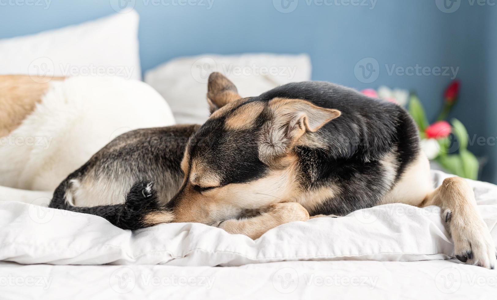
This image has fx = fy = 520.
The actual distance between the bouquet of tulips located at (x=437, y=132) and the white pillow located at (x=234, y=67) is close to 0.59 m.
